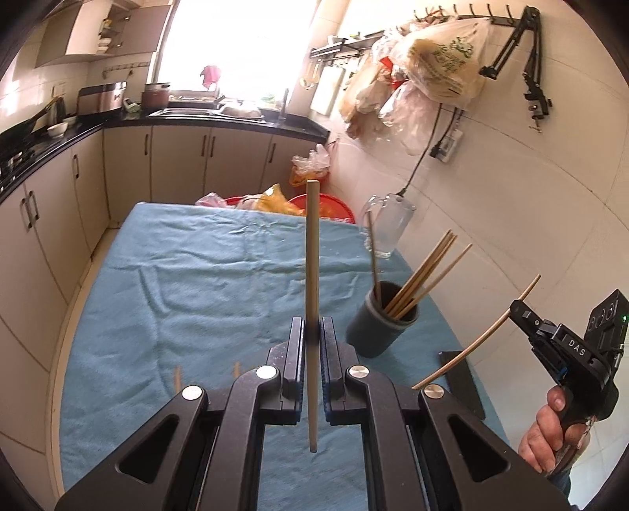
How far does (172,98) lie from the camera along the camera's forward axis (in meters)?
1.310

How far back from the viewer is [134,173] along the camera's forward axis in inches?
44.16

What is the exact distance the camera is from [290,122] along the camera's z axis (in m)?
1.526

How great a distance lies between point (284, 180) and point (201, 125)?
64.1cm

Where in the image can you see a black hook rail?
(503, 21)

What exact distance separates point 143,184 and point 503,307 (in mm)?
1800

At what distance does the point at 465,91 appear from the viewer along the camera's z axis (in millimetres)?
420

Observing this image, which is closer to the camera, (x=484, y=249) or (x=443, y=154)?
(x=484, y=249)

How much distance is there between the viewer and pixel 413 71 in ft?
1.536

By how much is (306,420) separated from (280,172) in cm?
142.9

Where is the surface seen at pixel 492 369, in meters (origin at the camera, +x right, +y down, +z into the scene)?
(0.457, 0.272, 0.442)

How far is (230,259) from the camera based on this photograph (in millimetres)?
435

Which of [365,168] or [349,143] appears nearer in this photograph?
[365,168]

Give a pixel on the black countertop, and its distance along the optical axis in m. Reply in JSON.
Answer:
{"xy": [220, 123], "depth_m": 1.137}

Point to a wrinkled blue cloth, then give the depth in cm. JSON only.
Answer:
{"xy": [188, 283], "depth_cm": 36.1}

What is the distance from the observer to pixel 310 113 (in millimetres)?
1642

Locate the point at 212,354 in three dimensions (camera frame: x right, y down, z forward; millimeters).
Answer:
(-133, 123, 287)

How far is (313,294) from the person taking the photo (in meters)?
0.117

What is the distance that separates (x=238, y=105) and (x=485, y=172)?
1.444m
